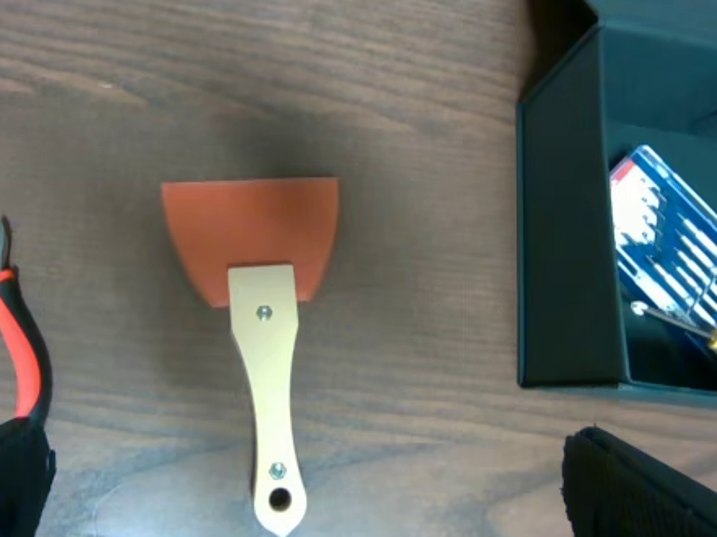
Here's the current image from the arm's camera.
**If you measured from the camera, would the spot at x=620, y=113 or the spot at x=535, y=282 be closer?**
I'd say the spot at x=535, y=282.

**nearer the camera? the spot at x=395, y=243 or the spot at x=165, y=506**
I'd say the spot at x=165, y=506.

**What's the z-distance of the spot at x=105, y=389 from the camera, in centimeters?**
Approximately 25.0 cm.

